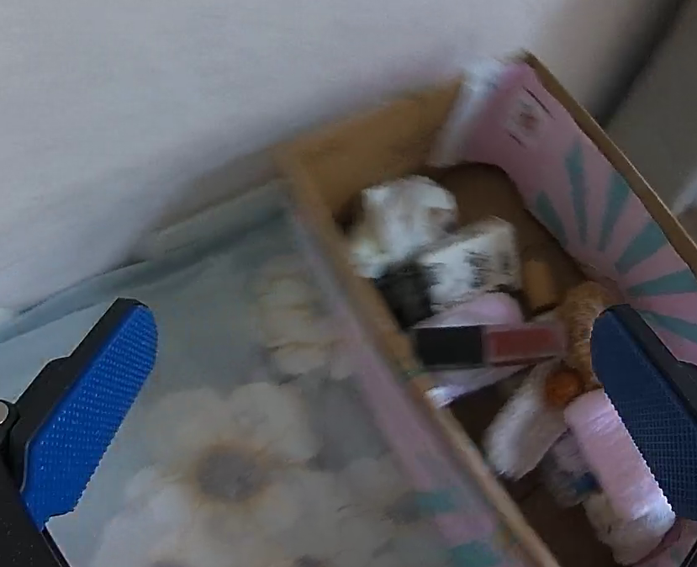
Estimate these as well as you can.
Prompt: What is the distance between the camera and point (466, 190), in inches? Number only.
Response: 15.0

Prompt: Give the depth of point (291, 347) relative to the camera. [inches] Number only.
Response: 14.1

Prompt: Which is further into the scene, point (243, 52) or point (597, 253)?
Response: point (597, 253)

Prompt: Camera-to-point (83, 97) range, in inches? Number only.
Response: 9.3

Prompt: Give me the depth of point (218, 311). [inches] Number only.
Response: 14.4

